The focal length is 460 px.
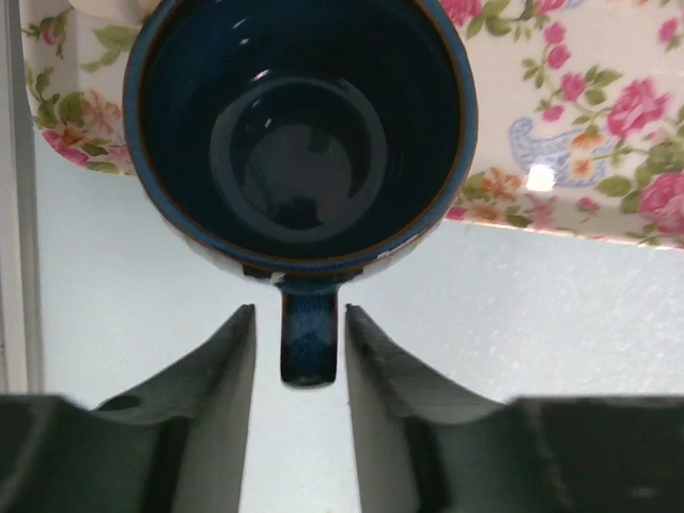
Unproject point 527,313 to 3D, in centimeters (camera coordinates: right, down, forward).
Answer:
(7.8, 2.4, 20.0)

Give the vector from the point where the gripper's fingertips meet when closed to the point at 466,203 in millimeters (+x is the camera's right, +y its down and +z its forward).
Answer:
(59, -39, 24)

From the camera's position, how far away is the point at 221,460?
87 mm

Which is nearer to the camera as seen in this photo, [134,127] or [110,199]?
[134,127]

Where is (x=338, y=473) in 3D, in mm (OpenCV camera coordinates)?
(-2, 108, 228)

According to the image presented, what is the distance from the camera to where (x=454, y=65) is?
4.18 inches

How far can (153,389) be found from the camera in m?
0.079

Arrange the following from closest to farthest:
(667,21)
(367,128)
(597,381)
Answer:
1. (367,128)
2. (667,21)
3. (597,381)

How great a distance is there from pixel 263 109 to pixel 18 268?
143 mm

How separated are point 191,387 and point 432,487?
0.044 m

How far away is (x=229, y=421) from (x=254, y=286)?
99 mm

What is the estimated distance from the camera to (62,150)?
151 mm

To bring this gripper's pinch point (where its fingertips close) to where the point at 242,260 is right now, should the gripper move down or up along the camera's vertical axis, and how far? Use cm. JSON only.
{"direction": "up", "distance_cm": 1.8}

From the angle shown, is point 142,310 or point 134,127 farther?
point 142,310

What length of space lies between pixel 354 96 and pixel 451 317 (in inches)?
4.27

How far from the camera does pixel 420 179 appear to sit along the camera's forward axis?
0.115 metres

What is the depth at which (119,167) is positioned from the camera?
0.155 m

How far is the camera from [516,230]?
0.187 metres

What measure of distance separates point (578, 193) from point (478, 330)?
2.64 inches

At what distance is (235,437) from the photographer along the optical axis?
10.5 centimetres

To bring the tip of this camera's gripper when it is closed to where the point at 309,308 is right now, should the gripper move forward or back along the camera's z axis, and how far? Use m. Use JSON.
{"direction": "back", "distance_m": 0.043}

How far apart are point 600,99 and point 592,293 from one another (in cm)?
7.8

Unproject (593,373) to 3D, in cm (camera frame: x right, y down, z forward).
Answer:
(11.1, 5.2, 21.2)

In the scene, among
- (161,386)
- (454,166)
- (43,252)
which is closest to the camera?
(161,386)

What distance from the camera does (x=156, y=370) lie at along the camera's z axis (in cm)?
20.4

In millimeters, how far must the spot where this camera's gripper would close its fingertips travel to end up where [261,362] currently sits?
66

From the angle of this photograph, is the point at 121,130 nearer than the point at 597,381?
Yes
